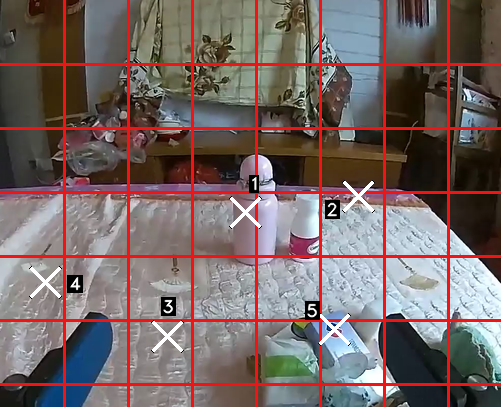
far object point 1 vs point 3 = point 1
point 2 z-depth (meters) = 0.782
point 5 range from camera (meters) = 0.298
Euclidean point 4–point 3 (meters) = 0.246
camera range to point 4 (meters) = 0.418
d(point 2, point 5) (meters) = 0.542
